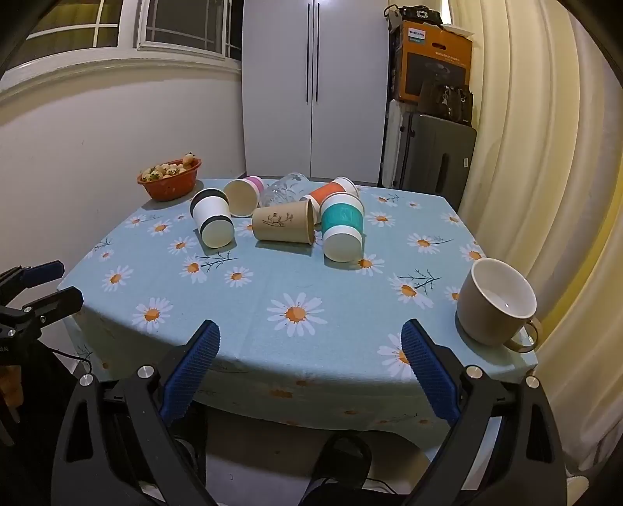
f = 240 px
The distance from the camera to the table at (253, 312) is 269mm.
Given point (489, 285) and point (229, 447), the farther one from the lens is point (229, 447).
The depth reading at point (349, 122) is 1435mm.
